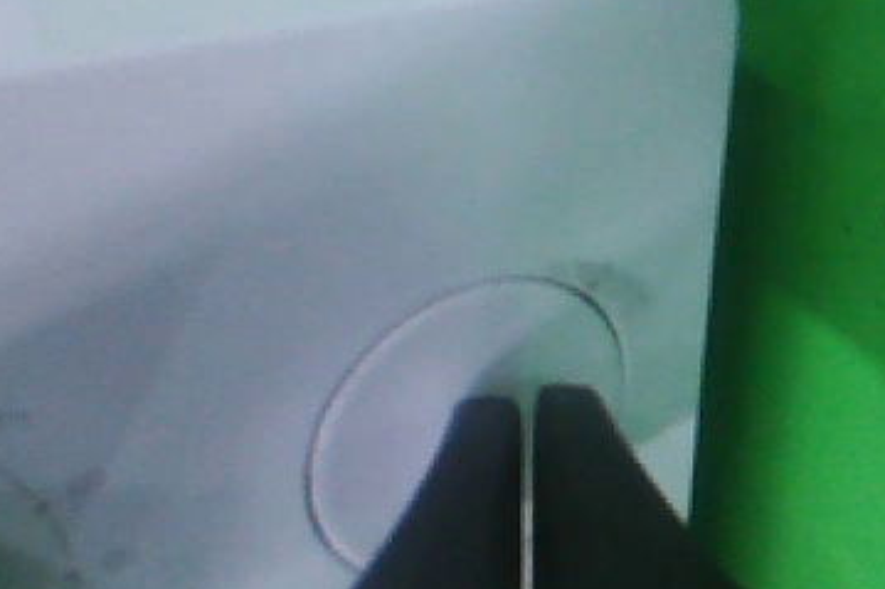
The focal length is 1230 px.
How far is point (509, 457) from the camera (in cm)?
10.3
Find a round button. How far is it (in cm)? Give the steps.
Pixel: (509, 336)
Endpoints: (310, 491), (593, 304)
Size in the image = √((593 - 310)² + (491 - 304)²) = 339 px
Physical size ≈ 3.2 cm
Depth = focal length × physical size / size in the image = 1230 × 3.2 / 339 = 11.6 cm
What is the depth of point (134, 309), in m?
0.10
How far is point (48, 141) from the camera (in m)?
0.09
